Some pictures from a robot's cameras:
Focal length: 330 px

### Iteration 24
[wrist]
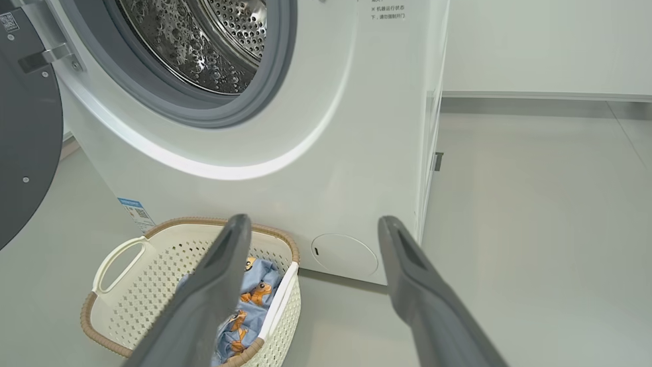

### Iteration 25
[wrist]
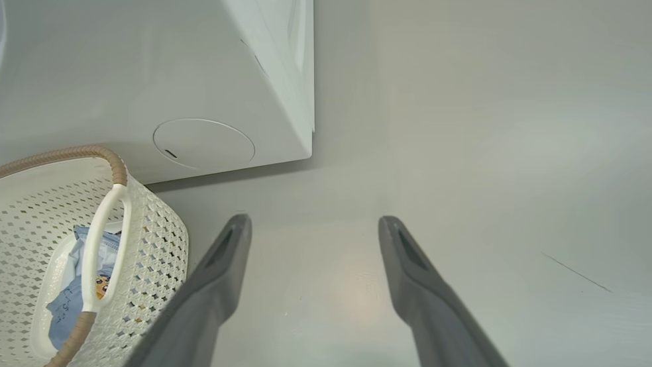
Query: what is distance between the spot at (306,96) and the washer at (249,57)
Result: 15.4 centimeters
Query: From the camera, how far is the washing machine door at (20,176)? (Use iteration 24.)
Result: 39.0 centimeters
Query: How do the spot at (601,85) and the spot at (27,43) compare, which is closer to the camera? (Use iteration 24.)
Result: the spot at (27,43)
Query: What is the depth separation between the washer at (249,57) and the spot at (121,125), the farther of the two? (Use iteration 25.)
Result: 5.6 centimeters
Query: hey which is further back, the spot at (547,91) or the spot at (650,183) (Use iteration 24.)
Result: the spot at (547,91)
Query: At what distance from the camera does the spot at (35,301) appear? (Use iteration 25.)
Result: 39.6 centimeters
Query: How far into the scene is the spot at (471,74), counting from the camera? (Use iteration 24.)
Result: 86.5 centimeters
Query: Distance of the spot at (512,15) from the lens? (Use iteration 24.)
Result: 76.8 centimeters
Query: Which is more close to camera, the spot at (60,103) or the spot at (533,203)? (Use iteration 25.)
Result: the spot at (60,103)
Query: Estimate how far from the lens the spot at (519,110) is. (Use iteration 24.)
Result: 96.5 centimeters
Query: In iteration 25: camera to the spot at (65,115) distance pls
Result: 28.7 centimeters
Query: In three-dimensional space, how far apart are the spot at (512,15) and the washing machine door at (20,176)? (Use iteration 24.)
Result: 97.6 centimeters
